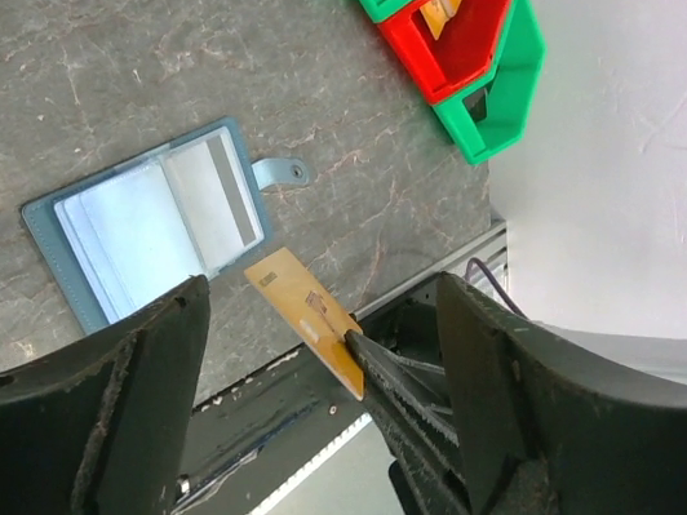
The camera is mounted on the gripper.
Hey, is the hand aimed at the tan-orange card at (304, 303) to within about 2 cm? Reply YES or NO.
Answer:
NO
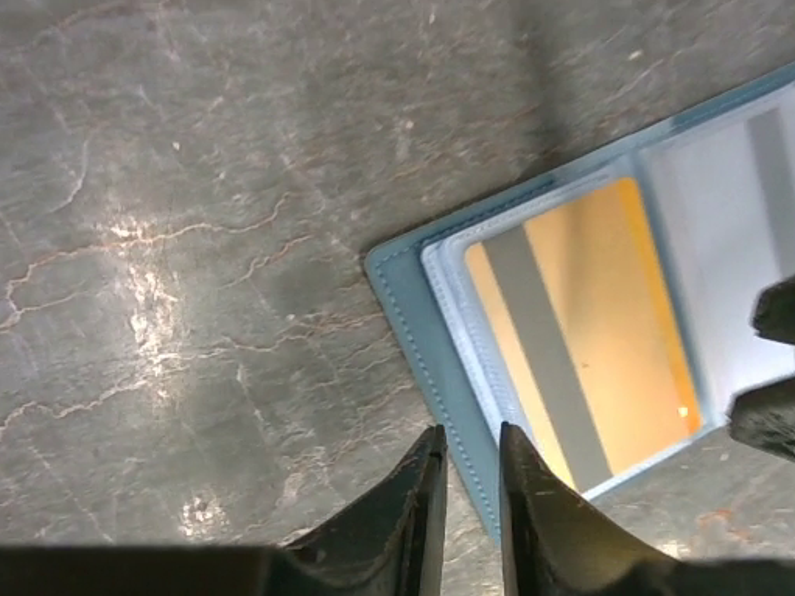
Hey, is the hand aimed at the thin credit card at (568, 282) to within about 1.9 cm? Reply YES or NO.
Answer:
NO
